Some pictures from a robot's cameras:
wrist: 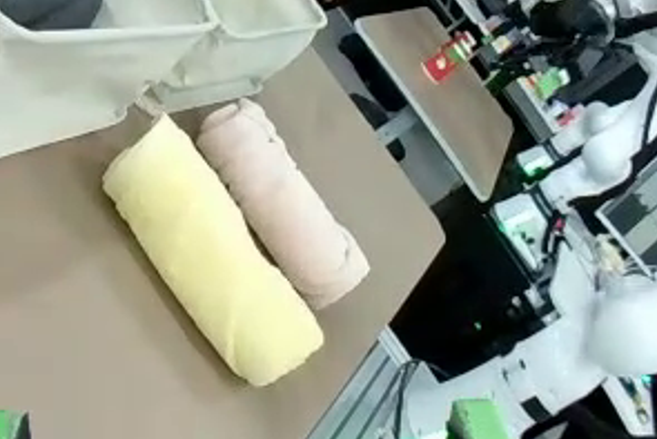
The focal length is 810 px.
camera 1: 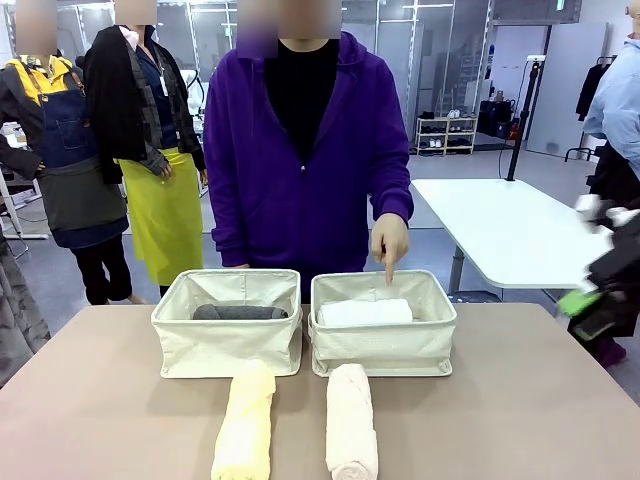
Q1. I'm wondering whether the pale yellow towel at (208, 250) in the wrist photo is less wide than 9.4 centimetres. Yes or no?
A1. yes

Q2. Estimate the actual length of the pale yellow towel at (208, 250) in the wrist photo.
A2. 20.6 centimetres

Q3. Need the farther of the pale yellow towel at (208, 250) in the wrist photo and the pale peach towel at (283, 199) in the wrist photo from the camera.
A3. the pale peach towel

